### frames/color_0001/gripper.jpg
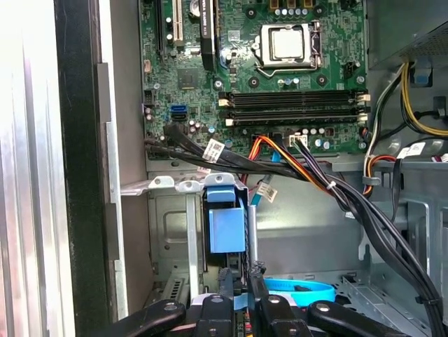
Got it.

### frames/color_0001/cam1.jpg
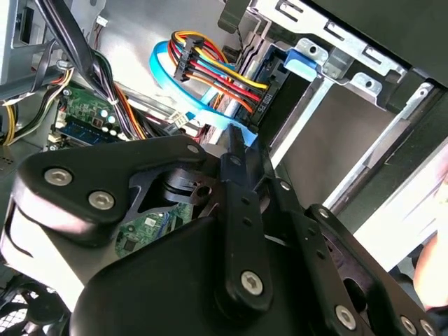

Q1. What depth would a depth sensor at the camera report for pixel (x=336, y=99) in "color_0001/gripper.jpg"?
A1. about 29.6 centimetres

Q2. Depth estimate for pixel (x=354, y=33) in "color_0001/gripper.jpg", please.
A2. about 30.3 centimetres

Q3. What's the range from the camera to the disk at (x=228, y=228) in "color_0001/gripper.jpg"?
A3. about 16.5 centimetres

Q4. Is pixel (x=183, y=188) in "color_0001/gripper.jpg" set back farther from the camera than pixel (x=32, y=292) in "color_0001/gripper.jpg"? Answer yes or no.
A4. no

